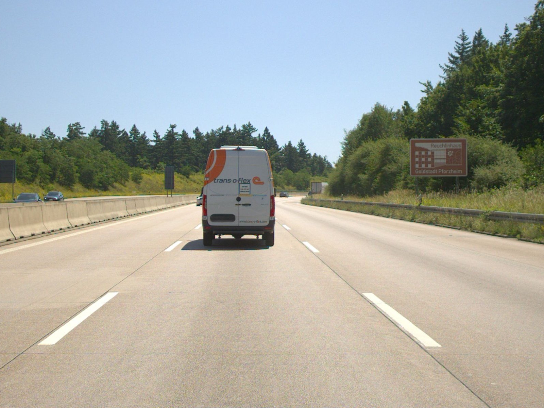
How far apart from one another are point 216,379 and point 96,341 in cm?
252

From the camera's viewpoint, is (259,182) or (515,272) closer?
(515,272)

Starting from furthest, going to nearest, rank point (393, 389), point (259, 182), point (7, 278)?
point (259, 182) → point (7, 278) → point (393, 389)

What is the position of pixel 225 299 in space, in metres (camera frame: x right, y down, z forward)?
(-0.63, 1.29, 15.78)

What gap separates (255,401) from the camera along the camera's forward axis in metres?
8.24

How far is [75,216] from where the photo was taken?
46648 mm

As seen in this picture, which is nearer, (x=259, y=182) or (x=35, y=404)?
(x=35, y=404)

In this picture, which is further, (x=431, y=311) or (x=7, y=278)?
(x=7, y=278)

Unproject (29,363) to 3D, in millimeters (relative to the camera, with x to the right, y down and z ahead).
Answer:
(-2055, 1345, 9838)

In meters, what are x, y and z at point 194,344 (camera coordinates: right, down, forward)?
(-0.75, 1.35, 11.22)

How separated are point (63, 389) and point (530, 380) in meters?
3.66

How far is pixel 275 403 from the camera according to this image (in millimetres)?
8250

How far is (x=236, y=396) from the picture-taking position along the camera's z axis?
8.46m

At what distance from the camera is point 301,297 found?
16.1 meters

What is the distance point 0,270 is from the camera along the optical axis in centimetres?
2135

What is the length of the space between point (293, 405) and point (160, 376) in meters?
1.57

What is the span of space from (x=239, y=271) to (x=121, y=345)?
985 centimetres

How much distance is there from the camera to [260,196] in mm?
29349

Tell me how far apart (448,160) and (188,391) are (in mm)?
66951

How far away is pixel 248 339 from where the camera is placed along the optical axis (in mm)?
11594

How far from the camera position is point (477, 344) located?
11.4m

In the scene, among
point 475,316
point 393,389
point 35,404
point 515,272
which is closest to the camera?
point 35,404

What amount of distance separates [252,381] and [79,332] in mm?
3570
